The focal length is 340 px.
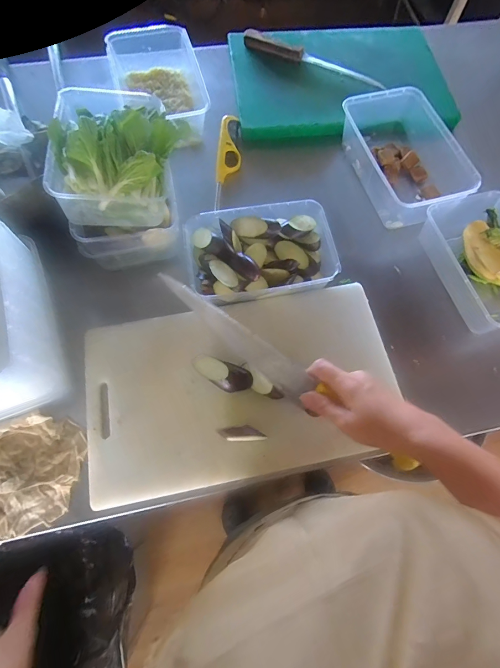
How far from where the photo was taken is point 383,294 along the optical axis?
0.602 metres

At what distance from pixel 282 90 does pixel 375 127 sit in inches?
8.26

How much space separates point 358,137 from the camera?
596mm

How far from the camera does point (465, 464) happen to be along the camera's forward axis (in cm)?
31.0

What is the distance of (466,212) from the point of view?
1.948 feet

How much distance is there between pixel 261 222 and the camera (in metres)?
0.523

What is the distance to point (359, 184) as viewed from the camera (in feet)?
2.134

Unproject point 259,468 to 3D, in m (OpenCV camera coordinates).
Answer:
(0.012, 0.175, 0.444)

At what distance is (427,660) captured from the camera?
152 mm

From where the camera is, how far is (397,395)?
1.581 ft

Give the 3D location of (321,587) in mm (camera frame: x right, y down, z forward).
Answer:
(42, 151, 204)

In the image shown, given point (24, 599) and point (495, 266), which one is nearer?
point (24, 599)

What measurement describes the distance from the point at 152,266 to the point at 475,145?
1.636 metres

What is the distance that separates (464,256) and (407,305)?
12.8 centimetres

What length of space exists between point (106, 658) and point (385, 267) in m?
0.838

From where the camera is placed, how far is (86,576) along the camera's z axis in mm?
664

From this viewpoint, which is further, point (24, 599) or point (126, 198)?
point (126, 198)

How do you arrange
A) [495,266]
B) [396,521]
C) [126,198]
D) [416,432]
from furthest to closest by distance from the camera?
[495,266]
[126,198]
[416,432]
[396,521]

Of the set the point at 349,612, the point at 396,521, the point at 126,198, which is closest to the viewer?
the point at 349,612

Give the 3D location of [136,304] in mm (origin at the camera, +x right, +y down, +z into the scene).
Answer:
(-216, -56, 654)

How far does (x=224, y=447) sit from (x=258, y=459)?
4.6 centimetres

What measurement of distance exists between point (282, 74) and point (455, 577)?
887 mm
